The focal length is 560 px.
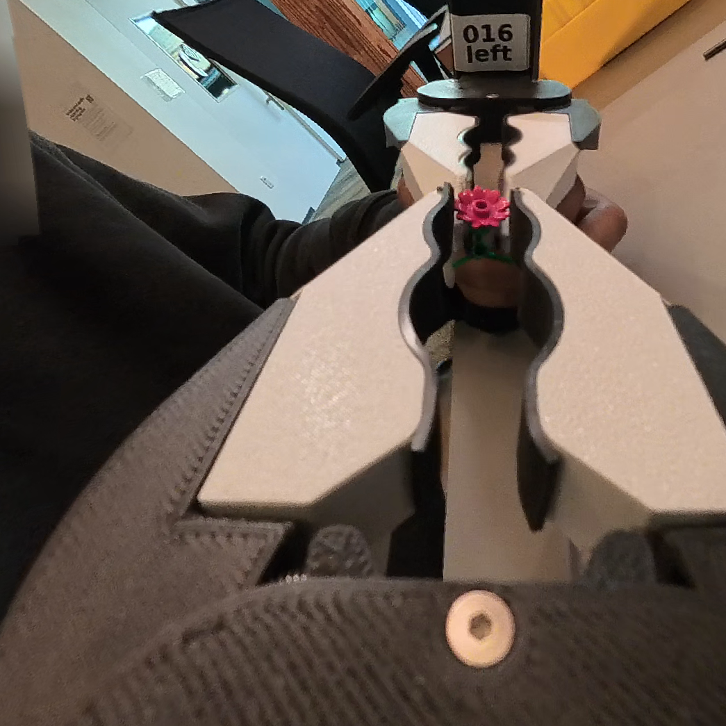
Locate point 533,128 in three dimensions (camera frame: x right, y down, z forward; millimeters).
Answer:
(66, -90, 192)

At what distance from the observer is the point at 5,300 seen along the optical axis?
309mm

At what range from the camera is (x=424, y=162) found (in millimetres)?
176

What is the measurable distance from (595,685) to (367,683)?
0.019 metres

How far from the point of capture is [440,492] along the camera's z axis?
26.8 cm

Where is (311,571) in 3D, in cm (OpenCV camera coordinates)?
(-0.4, 2.0, 6.6)

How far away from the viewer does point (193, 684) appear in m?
0.057

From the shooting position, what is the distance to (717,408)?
0.070 m

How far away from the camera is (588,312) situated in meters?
0.086

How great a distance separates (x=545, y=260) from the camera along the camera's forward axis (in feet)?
0.322

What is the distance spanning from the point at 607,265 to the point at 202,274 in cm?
30.7

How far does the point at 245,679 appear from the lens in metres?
0.057

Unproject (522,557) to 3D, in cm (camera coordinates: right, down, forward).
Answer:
(5.9, 6.5, 20.7)

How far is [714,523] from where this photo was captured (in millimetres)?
61
